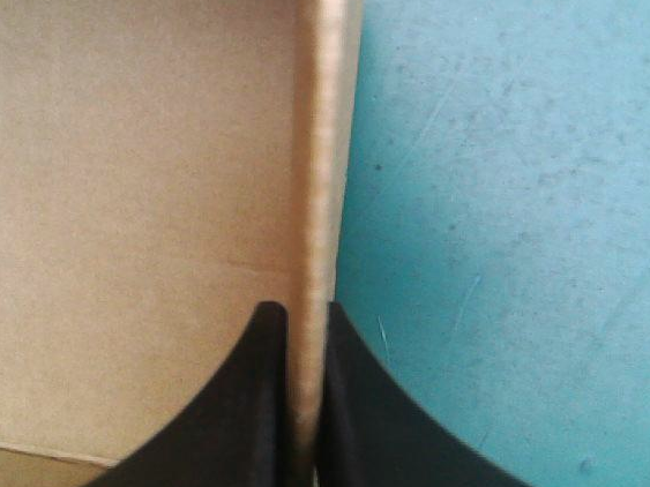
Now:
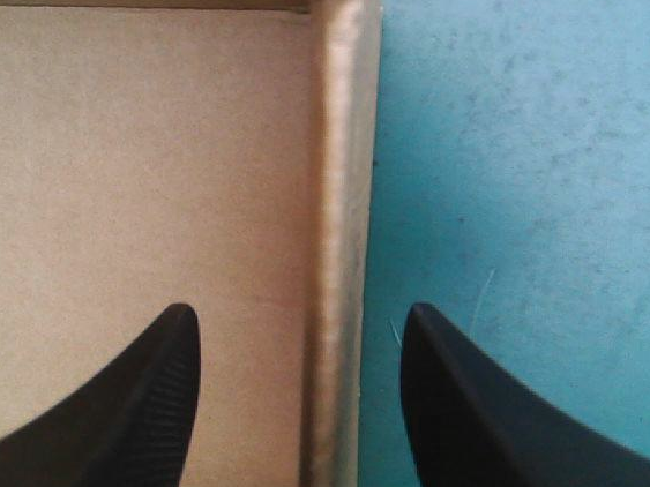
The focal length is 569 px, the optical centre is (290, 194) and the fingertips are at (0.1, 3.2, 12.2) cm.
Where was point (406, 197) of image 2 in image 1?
[404, 200]
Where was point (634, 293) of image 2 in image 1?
[605, 310]
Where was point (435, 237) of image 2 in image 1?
[427, 240]
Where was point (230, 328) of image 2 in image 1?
[204, 291]
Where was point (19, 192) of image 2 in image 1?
out of view
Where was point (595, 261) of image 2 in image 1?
[572, 276]
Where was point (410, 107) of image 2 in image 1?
[416, 119]
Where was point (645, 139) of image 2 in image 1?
[624, 166]
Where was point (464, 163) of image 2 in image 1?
[460, 174]
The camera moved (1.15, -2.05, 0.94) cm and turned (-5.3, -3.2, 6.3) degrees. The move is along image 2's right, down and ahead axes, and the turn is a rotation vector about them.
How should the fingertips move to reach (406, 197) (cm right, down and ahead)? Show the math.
Match in image 1: (404, 200)
Lens distortion: small
Without the rotation = (404, 200) rotated by (5.3, 3.2, -6.3) degrees = (435, 133)
Parallax in y = 133 − 197 = -64 px
Pixels from centre = 133 − 194 = -61 px
Depth = (focal length × move down − pixels from centre × move ahead) / parallax = (569 × (-2.05) − (-61) × 0.94) / (-64) = (-1166.45 − (-57.34)) / (-64) = -1109.11 / (-64) = 17.3 cm
Right of the camera = (x − centre x) × depth / focal length = (406 − 290) × 17.3 / 569 = 3.5 cm
Down from the camera = (y − centre y) × depth / focal length = (197 − 194) × 17.3 / 569 = 0.1 cm
From the fingertips = (right, down, depth) − fingertips = (3.5, 0.1, 17.3) − (0.1, 3.2, 12.2) = (3.4, -3.1, 5.1) cm
Between the fingers? no
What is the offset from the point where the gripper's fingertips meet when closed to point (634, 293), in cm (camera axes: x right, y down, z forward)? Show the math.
Match in image 1: (605, 310)
Lens distortion: small
Without the rotation = (605, 310) rotated by (5.3, 3.2, -6.3) degrees = (652, 222)
Parallax in y = 222 − 293 = -71 px
Pixels from centre = 222 − 194 = 28 px
Depth = (focal length × move down − pixels from centre × move ahead) / parallax = (569 × (-2.05) − 28 × 0.94) / (-71) = (-1166.45 − 26.32) / (-71) = -1192.77 / (-71) = 16.8 cm
Right of the camera = (x − centre x) × depth / focal length = (634 − 290) × 16.8 / 569 = 10.2 cm
Down from the camera = (y − centre y) × depth / focal length = (293 − 194) × 16.8 / 569 = 2.9 cm
From the fingertips = (right, down, depth) − fingertips = (10.2, 2.9, 16.8) − (0.1, 3.2, 12.2) = (10.1, -0.3, 4.6) cm
Between the fingers? no
